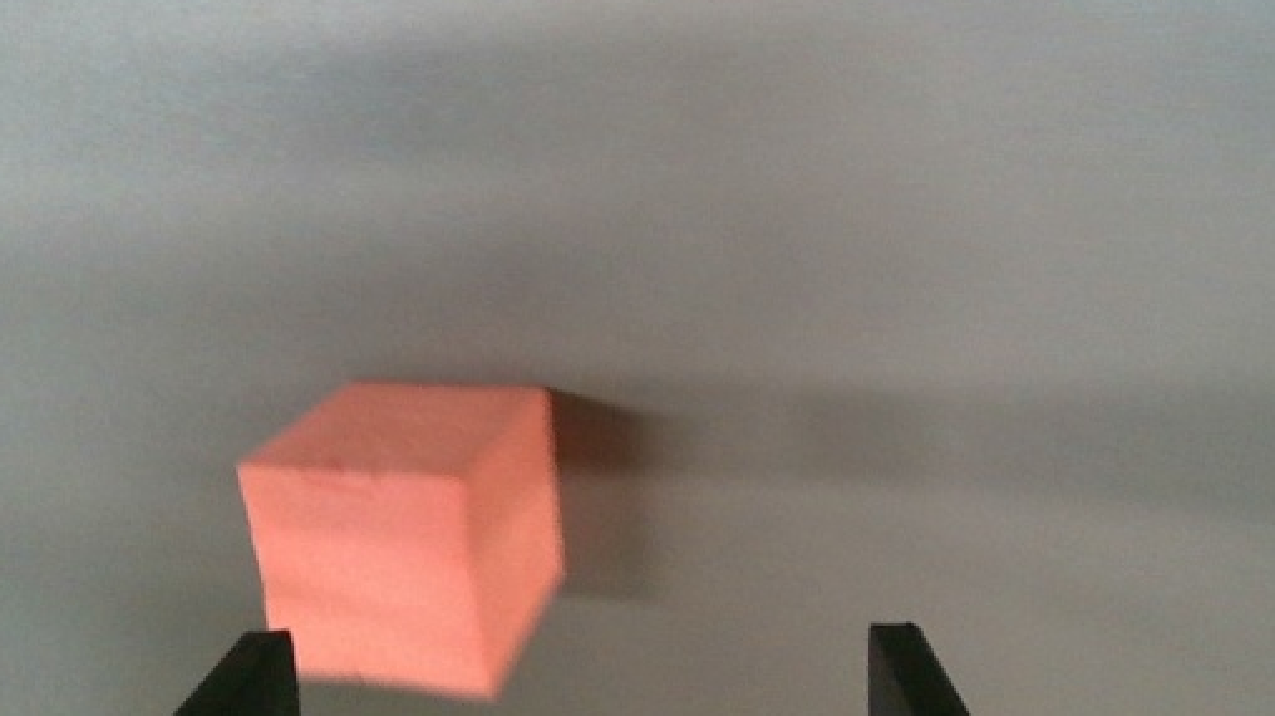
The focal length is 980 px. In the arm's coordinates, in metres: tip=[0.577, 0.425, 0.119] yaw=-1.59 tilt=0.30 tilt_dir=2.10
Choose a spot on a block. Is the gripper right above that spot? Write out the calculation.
Block: at (405, 538)
Where the gripper would land: (702, 409)
Offset right in the image ≈ -0.056 m
Offset up in the image ≈ -0.010 m
Image right, in the arm's axes = (cos(yaw), sin(yaw)) = (cos(-1.59), sin(-1.59)) = (-0.019, -1.000)
Image up, in the arm's axes = (-sin(yaw), cos(yaw)) = (1.000, -0.019)
Move = offset right * image right + offset up * image up = -0.056 * (-0.019, -1.000) + (-0.010) * (1.000, -0.019) = (-0.009, 0.056) m
New position = tip + move = (0.577, 0.425) + (-0.009, 0.056) = (0.568, 0.481) m
Distance to move = sqrt((-0.009)^2 + 0.056^2) = 0.057 m
Lined up (within 0.02 m)? 0.057 >= 0.02, so no
